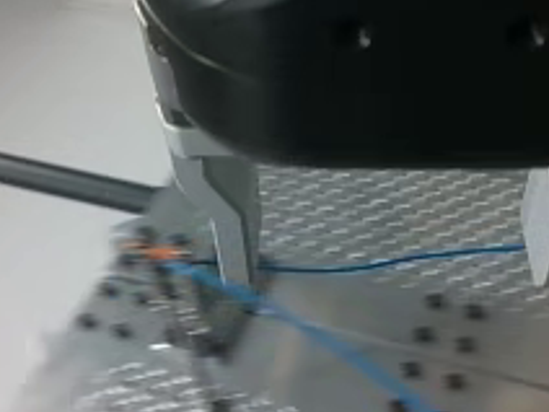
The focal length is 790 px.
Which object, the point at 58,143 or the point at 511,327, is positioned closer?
the point at 511,327

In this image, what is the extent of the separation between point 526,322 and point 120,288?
0.305 m

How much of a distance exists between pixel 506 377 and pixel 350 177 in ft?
0.730

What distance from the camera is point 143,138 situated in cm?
181.8

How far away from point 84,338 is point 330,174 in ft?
0.789

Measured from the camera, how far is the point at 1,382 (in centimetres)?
145.4

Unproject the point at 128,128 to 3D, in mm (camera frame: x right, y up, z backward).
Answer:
(-335, 179, -1846)

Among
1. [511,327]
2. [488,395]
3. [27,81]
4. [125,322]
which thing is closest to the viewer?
[488,395]

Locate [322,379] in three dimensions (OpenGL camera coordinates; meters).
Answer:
(0.033, -0.119, -0.539)

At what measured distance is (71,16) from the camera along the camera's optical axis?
7.143 ft

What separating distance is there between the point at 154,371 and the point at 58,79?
156.8 cm

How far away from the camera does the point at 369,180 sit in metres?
0.665

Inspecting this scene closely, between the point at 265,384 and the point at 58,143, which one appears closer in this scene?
the point at 265,384

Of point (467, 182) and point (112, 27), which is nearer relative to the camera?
point (467, 182)

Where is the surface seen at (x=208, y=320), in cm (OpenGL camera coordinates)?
(-4.8, -8.3, -57.7)

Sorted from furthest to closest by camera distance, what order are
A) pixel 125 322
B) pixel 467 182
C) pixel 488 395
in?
pixel 467 182
pixel 125 322
pixel 488 395

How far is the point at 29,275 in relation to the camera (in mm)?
1613

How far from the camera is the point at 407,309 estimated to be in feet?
1.870

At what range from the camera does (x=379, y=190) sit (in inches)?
25.84

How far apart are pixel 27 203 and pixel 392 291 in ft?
4.340

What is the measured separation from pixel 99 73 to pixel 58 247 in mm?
536

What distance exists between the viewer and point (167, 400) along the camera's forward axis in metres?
0.543

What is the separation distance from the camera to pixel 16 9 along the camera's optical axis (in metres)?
2.233
